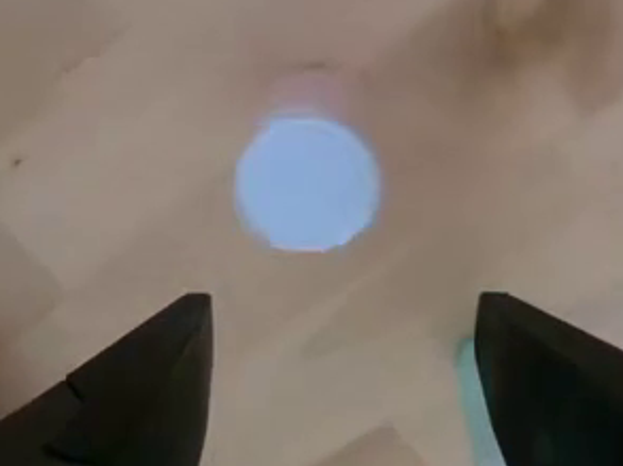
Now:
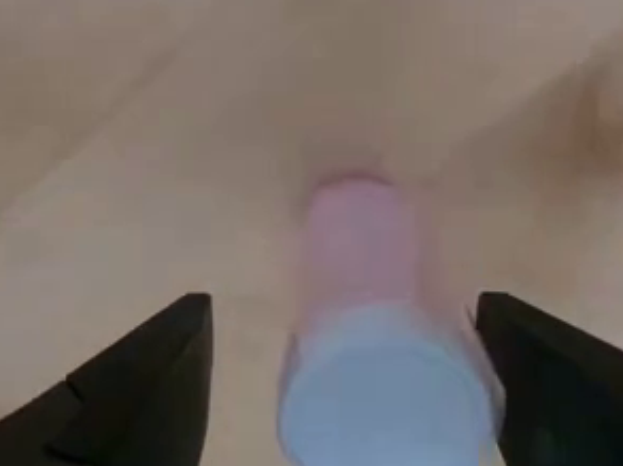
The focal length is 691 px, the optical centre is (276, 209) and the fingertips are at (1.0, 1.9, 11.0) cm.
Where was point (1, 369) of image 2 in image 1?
[46, 229]
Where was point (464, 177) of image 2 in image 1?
[392, 68]
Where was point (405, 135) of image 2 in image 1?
[348, 35]
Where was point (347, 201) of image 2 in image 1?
[306, 86]
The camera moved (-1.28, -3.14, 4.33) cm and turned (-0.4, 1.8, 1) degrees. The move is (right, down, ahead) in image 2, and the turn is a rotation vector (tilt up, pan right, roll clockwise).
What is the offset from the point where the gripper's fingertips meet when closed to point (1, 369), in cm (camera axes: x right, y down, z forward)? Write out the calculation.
Match in image 1: (46, 229)
Lens distortion: small
Without the rotation = (46, 229) rotated by (0.4, -1.8, -1) degrees = (22, 229)
Shift in y = 229 - 369 = -140 px
Pixels from centre = 229 - 209 = 20 px
Depth = (focal length * move down - pixels from centre * move ahead) / shift = (691 * (-3.14) - 20 * 4.33) / (-140) = (-2169.74 - 86.6) / (-140) = -2256.34 / (-140) = 16.1 cm
Right of the camera = (x - centre x) * depth / focal length = (1 - 276) * 16.1 / 691 = -6.4 cm
Down from the camera = (y - centre y) * depth / focal length = (369 - 209) * 16.1 / 691 = 3.7 cm
From the fingertips = (right, down, depth) - fingertips = (-6.4, 3.7, 16.1) - (1.0, 1.9, 11.0) = (-7.4, 1.8, 5.1) cm
Between the fingers? no
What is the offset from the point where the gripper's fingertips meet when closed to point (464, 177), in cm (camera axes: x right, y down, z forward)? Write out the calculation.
Match in image 1: (392, 68)
Lens distortion: small
Without the rotation = (392, 68) rotated by (0.4, -1.8, -1) degrees = (367, 62)
Shift in y = 62 - 177 = -115 px
Pixels from centre = 62 - 209 = -147 px
Depth = (focal length * move down - pixels from centre * move ahead) / shift = (691 * (-3.14) - (-147) * 4.33) / (-115) = (-2169.74 - (-636.51)) / (-115) = -1533.23 / (-115) = 13.3 cm
Right of the camera = (x - centre x) * depth / focal length = (464 - 276) * 13.3 / 691 = 3.6 cm
Down from the camera = (y - centre y) * depth / focal length = (177 - 209) * 13.3 / 691 = -0.6 cm
From the fingertips = (right, down, depth) - fingertips = (3.6, -0.6, 13.3) - (1.0, 1.9, 11.0) = (2.6, -2.5, 2.3) cm
Between the fingers? no
